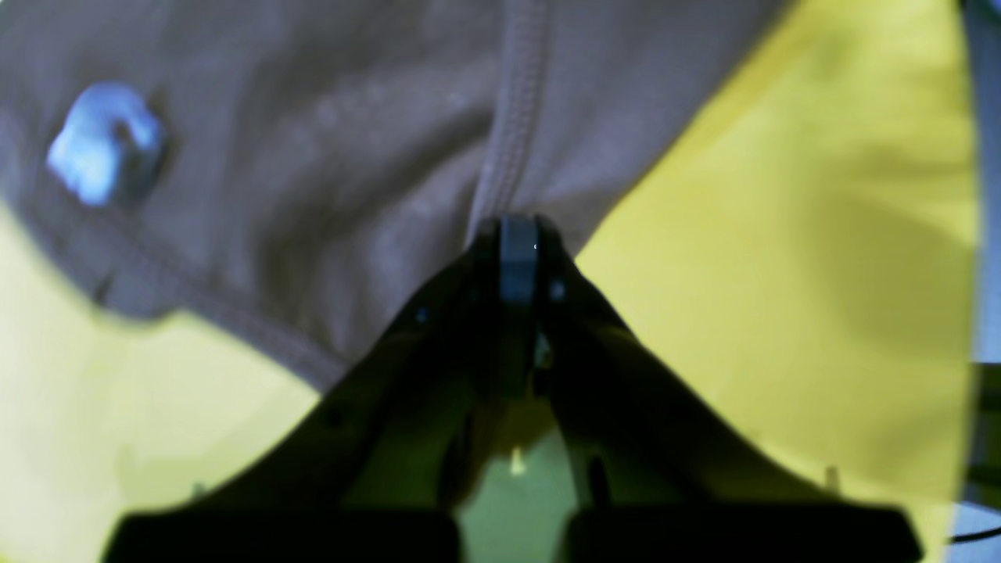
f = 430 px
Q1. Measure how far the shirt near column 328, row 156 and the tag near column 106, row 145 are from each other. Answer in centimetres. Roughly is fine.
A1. ~7 cm

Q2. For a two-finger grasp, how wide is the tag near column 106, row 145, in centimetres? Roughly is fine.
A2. Approximately 3 cm.

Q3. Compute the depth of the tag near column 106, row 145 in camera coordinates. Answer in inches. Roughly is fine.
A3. Depth: 5 in.

